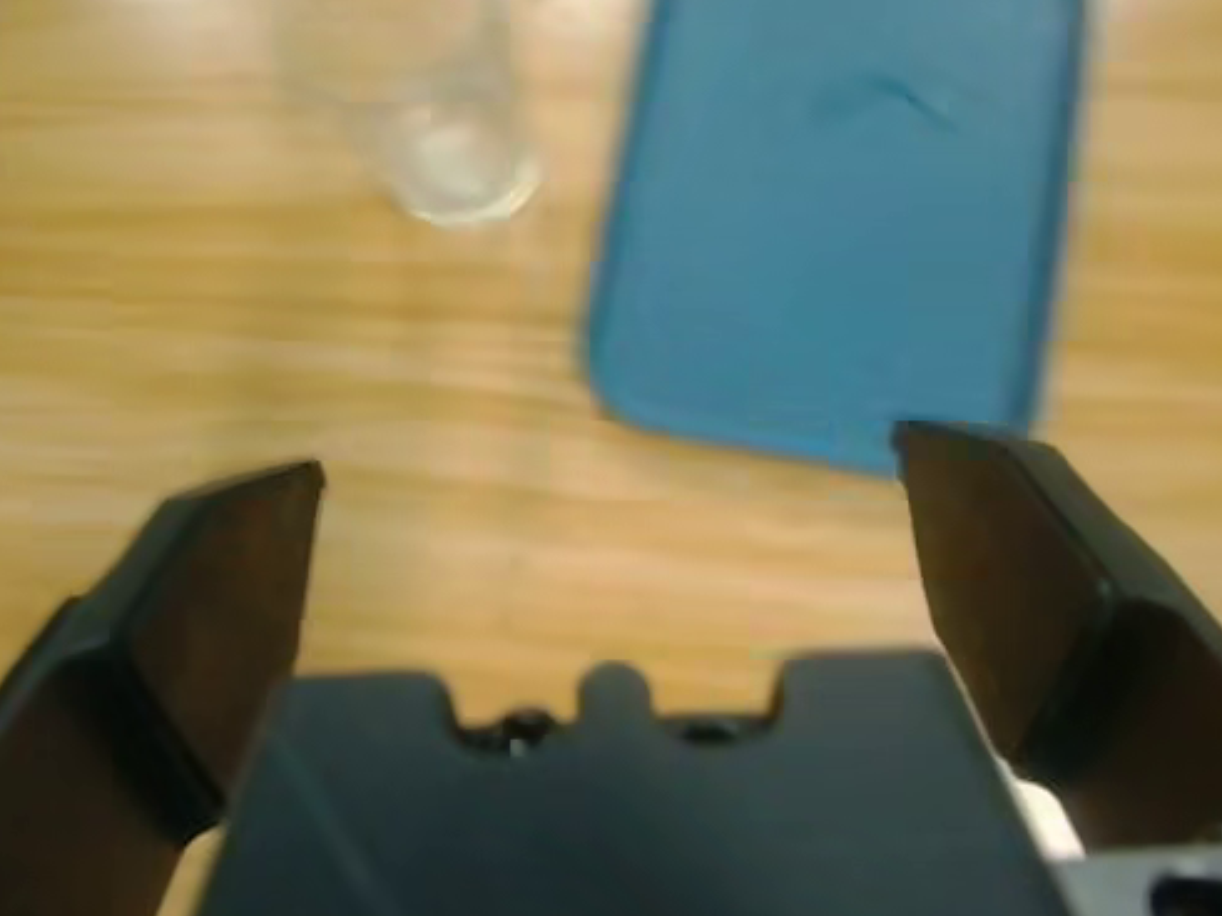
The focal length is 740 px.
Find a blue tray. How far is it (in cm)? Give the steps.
Location: (839, 163)
Endpoints: (626, 135), (1066, 203)
Size in the image = sqrt((1066 - 626)**2 + (203 - 135)**2) = 445 px
True size ~ 17.3 cm
Distance = focal length * true size / size in the image = 740 * 17.3 / 445 = 28.8 cm
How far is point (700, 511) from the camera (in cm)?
28.7
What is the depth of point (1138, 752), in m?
0.074
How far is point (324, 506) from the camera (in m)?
0.307
